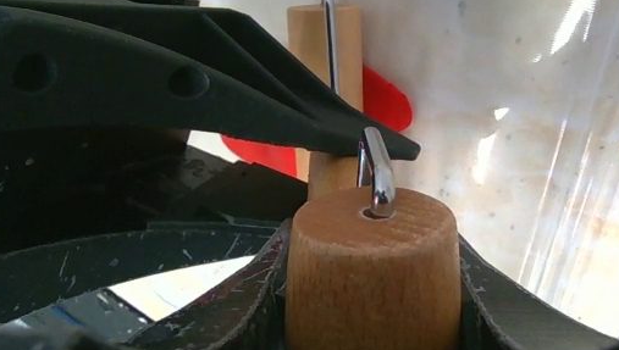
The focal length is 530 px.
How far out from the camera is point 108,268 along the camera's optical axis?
14.2cm

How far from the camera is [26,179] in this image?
135mm

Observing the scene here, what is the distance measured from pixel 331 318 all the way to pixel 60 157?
0.094 meters

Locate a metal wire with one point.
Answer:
[376,177]

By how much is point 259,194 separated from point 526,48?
0.114m

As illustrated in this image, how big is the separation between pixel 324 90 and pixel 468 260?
84mm

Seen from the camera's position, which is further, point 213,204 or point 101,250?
point 213,204

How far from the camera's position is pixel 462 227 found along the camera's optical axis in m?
0.239

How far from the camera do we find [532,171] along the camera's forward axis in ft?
0.685

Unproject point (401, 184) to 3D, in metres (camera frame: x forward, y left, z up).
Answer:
(0.250, -0.044, -0.005)

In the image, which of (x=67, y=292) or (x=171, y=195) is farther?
(x=171, y=195)

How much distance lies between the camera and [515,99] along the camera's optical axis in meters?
0.202

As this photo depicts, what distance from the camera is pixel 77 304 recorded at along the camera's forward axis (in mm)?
490

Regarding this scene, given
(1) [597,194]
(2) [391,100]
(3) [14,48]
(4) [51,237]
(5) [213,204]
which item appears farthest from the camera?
(2) [391,100]

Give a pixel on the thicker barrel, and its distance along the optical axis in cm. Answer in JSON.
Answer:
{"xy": [374, 309], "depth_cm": 8.4}

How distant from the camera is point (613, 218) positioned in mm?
197

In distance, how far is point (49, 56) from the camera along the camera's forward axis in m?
0.104

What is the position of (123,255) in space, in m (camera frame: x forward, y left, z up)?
(0.142, 0.046, -0.020)

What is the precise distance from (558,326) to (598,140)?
5.64 inches
